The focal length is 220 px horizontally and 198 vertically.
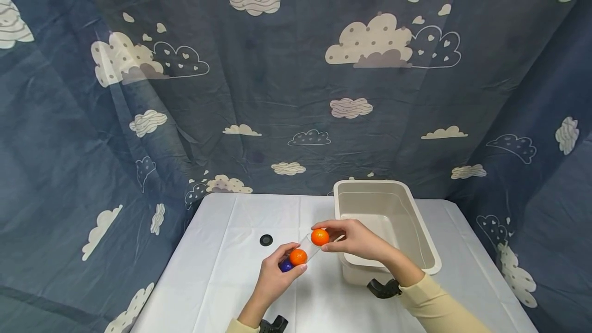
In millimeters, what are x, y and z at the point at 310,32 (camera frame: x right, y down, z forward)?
(52, -336, 508)

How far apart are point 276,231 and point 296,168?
25.9 cm

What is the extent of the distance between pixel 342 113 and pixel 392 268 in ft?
1.483

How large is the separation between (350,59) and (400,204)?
0.490 meters

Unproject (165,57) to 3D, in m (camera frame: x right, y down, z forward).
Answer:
(-0.306, -0.301, 0.557)

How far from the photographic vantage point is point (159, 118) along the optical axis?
0.670 meters

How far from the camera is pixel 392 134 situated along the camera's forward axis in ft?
2.198

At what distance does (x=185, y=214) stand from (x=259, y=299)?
535 millimetres

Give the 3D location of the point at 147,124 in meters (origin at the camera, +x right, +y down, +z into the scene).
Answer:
(-0.405, -0.133, 0.647)

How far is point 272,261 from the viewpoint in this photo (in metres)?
0.493

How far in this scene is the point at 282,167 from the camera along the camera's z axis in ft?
2.697

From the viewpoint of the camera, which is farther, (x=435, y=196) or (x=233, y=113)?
(x=435, y=196)

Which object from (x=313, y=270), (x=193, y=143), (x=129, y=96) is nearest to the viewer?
(x=129, y=96)

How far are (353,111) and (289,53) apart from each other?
0.807 ft

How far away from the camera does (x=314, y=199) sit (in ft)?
2.996

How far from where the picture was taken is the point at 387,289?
431mm

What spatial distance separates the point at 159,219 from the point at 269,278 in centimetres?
41.4

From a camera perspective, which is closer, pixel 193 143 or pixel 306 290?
pixel 306 290

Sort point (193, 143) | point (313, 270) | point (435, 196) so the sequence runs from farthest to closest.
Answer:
point (435, 196), point (193, 143), point (313, 270)

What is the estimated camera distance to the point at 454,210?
31.30 inches

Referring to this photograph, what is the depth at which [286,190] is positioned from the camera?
2.988 feet

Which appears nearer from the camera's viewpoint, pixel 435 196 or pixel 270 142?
pixel 270 142

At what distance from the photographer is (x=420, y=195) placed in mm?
832
